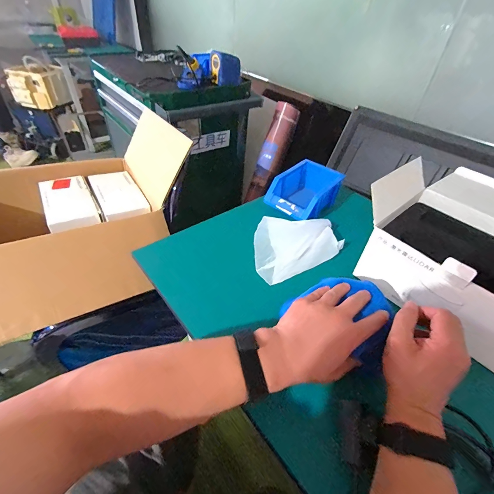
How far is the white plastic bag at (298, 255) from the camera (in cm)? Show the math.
Edges: (253, 244), (344, 244)
Real size ≈ 18.7 cm
Size in pixels = 344 − 253 = 91 px
Focal length ≈ 280 px
Depth = focal length × real size ÷ size in pixels = 280 × 18.7 ÷ 91 = 57.5 cm
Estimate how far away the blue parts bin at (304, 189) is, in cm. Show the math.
Edges: (276, 175), (333, 203)
Real size ≈ 15.2 cm
Size in pixels = √((333 − 276)² + (203 − 175)²) = 64 px
Depth = focal length × real size ÷ size in pixels = 280 × 15.2 ÷ 64 = 66.5 cm
